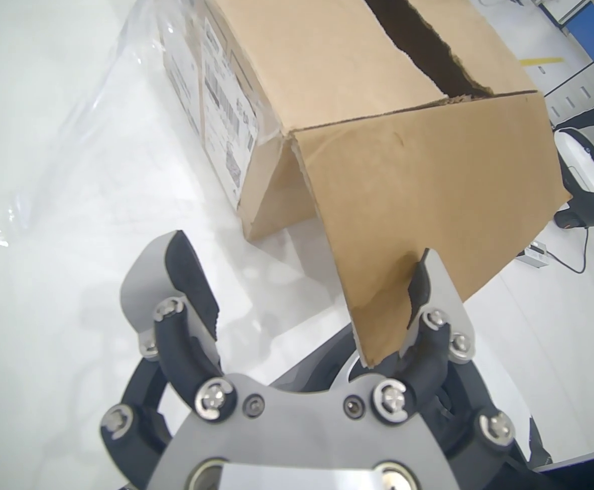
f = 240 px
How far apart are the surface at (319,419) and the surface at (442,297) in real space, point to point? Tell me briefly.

Measured point to point, the surface at (319,419) and the surface at (442,297) are 0.065 meters apart.

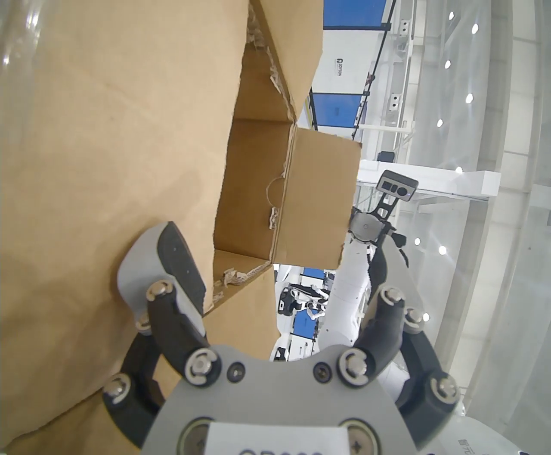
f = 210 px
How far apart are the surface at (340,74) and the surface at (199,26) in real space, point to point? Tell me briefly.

Measured point to point, the surface at (340,74) and the surface at (199,26) are 3.724 meters apart.

